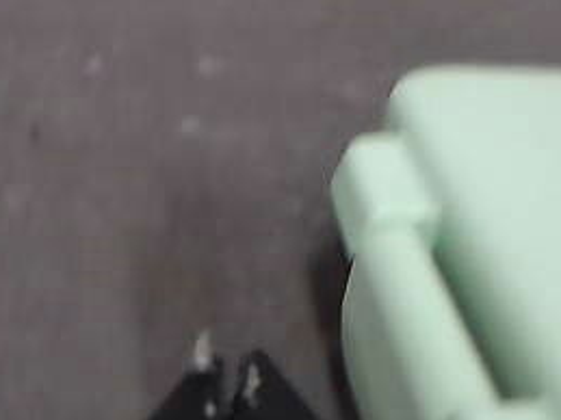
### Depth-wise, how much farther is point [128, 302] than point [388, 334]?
Approximately 99 millimeters.

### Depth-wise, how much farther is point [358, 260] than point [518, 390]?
Approximately 60 millimeters.

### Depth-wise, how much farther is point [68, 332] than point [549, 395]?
Approximately 119 millimeters.

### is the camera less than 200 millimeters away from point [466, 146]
No.

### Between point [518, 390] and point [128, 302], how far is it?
Approximately 171 millimeters.

